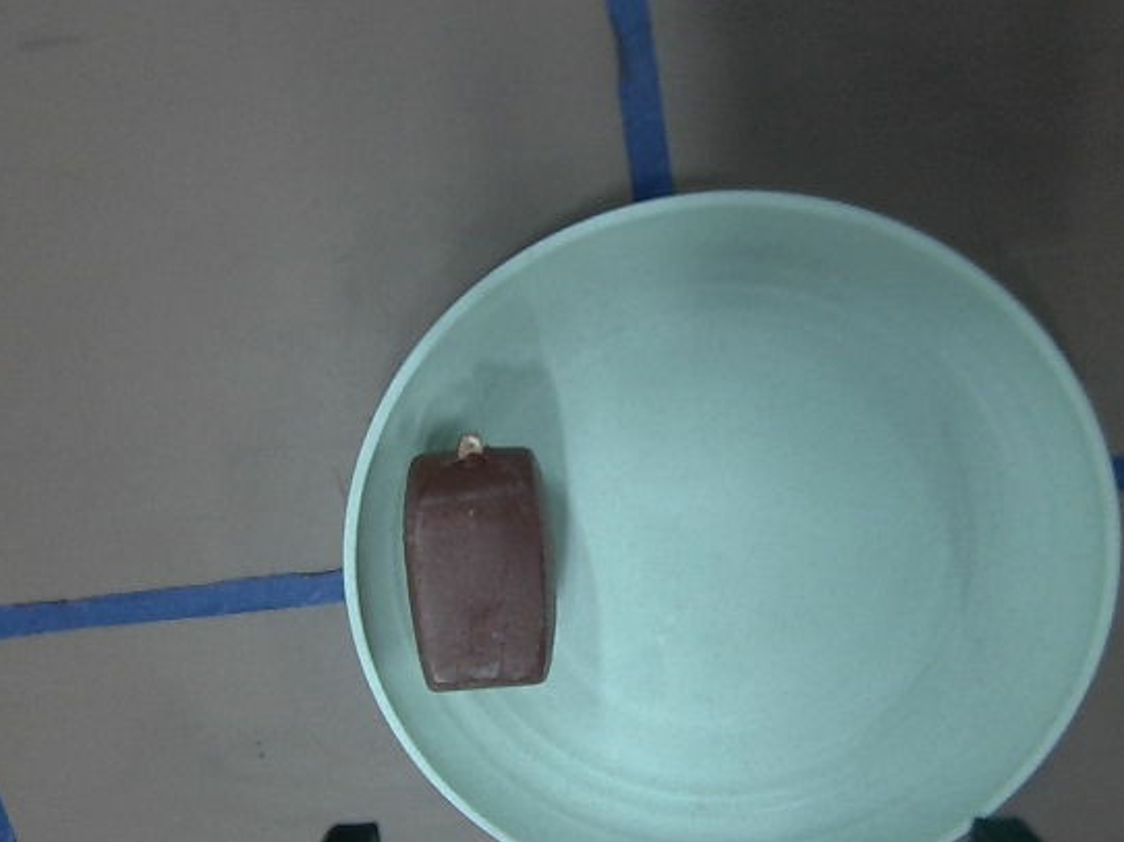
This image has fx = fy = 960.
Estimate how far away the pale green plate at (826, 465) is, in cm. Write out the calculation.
Real span ~ 19.5 cm
Edges: (347, 549), (1118, 549)
Apparent span = 1118 - 347 = 771 px
Distance = focal length * real span / apparent span = 960 * 19.5 / 771 = 24.3 cm
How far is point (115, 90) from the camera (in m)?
0.24
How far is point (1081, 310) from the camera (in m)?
0.25
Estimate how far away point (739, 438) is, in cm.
25.9
